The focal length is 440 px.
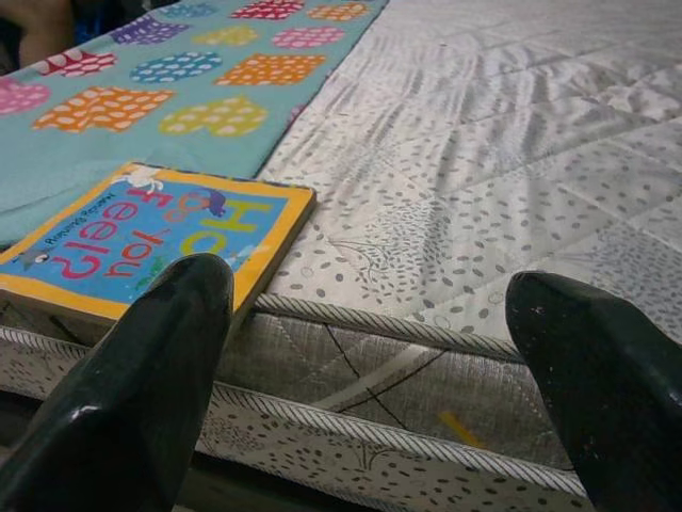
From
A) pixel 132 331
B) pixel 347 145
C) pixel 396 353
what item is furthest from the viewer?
pixel 347 145

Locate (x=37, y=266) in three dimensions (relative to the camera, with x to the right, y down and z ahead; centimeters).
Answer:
(-21.4, 0.7, 30.3)

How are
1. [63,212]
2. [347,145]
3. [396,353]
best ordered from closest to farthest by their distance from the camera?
[396,353]
[63,212]
[347,145]

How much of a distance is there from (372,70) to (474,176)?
0.311 metres

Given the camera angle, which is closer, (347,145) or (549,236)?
(549,236)

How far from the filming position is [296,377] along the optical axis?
286 mm

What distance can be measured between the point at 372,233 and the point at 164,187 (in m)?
0.189

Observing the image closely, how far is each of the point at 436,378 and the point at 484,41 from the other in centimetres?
63.1

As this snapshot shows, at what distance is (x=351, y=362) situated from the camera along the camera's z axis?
0.883ft

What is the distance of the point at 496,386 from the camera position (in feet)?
0.803

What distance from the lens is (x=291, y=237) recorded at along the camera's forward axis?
1.086ft

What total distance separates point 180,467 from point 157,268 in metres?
0.250

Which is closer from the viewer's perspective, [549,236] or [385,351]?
[385,351]

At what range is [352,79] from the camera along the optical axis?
1.963 feet

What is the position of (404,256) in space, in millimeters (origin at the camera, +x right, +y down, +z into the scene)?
(44, 0, 312)

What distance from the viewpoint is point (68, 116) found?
1.798 feet

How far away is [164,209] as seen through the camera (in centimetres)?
35.2

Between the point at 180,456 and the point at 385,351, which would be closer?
the point at 180,456

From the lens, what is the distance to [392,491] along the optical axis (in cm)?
33.7

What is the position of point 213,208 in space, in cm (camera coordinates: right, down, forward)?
(-10.5, -3.9, 35.2)

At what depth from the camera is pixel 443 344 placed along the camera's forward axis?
25.5 centimetres

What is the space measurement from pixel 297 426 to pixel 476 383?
0.140 meters

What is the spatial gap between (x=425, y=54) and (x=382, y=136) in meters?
0.282
